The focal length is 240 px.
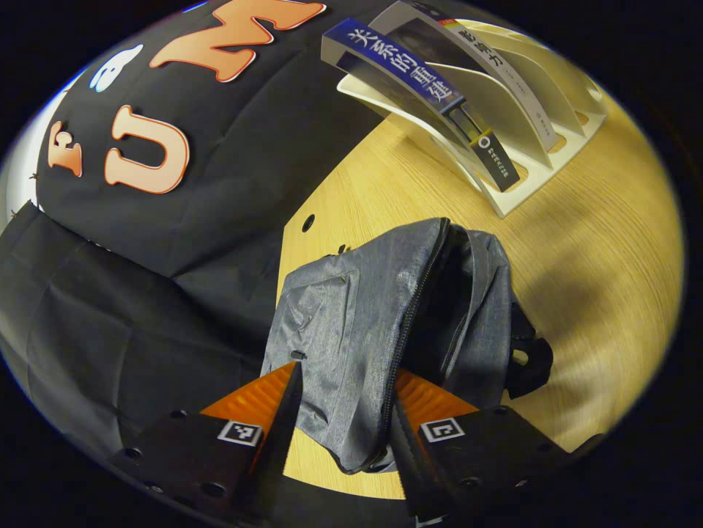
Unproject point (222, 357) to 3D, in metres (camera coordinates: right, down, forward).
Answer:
(-0.475, 0.401, 0.717)

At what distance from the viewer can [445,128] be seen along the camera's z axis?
18.2 cm

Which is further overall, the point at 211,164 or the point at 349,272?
the point at 211,164

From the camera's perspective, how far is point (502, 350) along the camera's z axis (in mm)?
139

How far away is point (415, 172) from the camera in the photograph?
1.182ft

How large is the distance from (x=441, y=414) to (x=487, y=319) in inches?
4.30

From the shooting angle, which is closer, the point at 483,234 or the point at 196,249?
the point at 483,234

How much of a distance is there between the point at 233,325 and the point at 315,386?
2.559 feet

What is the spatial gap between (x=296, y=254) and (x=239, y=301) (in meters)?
0.555

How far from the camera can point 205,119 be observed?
15.95 inches

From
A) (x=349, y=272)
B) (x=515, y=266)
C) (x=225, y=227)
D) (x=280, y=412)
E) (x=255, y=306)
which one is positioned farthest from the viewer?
(x=255, y=306)

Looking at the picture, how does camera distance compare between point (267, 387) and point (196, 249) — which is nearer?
point (267, 387)

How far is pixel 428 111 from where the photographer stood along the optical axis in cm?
16.8

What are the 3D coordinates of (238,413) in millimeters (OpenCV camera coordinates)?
(-46, 72, 72)

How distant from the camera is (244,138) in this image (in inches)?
19.59

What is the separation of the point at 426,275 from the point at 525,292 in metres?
0.123

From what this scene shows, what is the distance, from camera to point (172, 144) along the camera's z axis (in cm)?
42.1

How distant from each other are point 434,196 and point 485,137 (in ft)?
0.483

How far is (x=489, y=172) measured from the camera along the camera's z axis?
193mm

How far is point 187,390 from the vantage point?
51.3 centimetres

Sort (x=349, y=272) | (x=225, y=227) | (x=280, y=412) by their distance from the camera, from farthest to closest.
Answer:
(x=225, y=227), (x=349, y=272), (x=280, y=412)

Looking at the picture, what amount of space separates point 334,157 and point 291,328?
547mm

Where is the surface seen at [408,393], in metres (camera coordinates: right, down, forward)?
(0.030, 0.073, 0.098)
